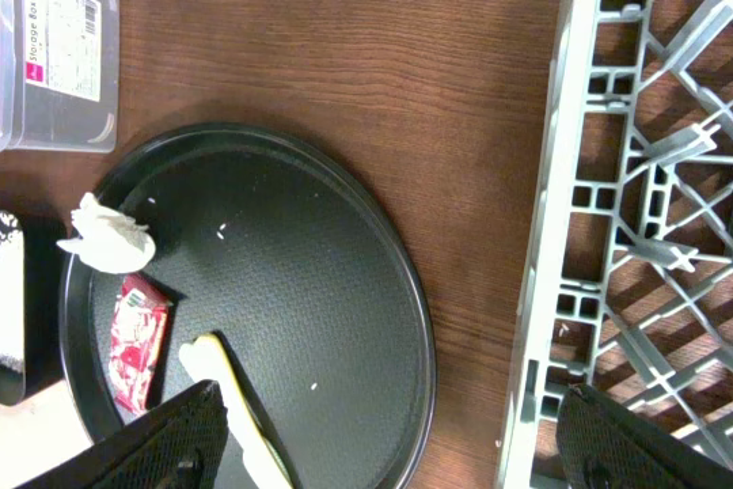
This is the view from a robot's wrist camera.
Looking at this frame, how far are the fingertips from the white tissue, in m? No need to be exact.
0.35 meters

